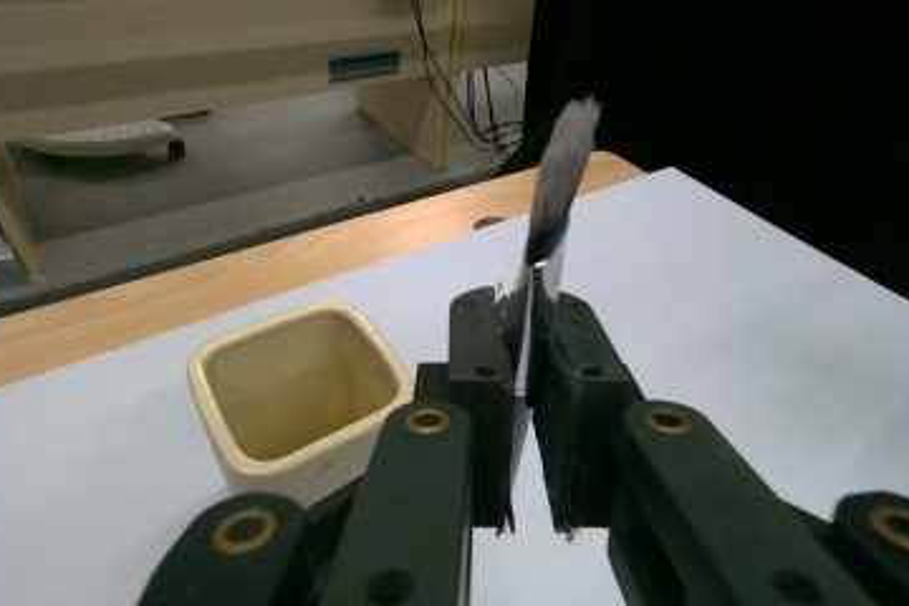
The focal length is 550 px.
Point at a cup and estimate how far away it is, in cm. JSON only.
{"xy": [299, 390], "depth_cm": 28.9}
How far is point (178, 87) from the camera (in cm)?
125.8
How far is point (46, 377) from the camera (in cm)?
34.8
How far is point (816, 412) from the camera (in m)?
0.386
